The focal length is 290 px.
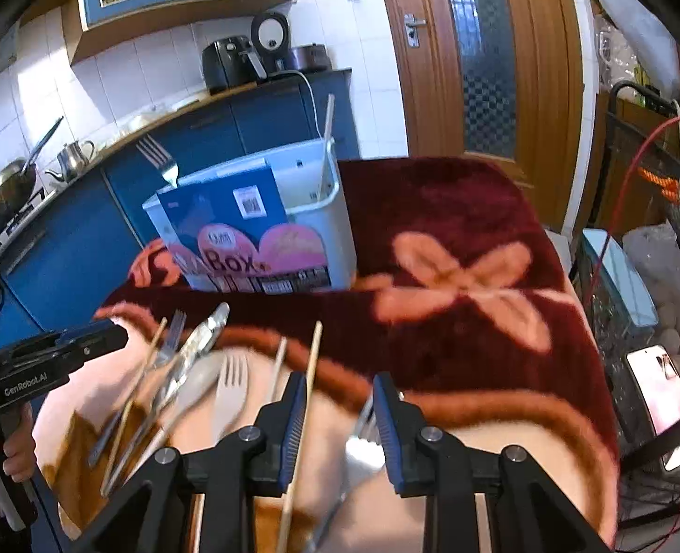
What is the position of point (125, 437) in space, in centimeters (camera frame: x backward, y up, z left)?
(-15.9, -12.7, 18.1)

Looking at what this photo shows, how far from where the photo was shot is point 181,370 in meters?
0.198

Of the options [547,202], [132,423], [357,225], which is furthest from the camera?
[547,202]

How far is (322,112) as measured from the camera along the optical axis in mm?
1174

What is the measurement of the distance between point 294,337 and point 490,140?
1359 millimetres

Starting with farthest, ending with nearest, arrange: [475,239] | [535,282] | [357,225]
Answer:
[357,225]
[475,239]
[535,282]

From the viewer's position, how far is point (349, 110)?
134.5 cm

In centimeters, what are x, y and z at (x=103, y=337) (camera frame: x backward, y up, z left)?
(-15.3, -3.9, 17.3)

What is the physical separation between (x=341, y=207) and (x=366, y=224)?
9.0 centimetres

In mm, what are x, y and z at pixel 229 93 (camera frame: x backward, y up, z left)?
(-747, 612, 354)

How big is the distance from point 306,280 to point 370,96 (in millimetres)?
1414

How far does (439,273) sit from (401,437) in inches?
8.03

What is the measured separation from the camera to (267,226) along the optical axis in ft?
0.677

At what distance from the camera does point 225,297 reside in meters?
0.261

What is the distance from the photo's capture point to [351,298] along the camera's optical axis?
9.00 inches

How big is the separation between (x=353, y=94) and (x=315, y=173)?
4.567ft

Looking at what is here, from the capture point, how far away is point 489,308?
0.194 m

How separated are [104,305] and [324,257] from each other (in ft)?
1.142

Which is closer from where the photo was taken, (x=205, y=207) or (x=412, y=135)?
(x=205, y=207)

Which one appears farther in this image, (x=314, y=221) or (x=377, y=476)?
(x=314, y=221)

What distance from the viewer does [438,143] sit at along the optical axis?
1.250 m

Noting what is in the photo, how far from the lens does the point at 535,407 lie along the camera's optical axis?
13.1 centimetres

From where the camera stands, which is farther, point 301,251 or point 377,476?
point 301,251
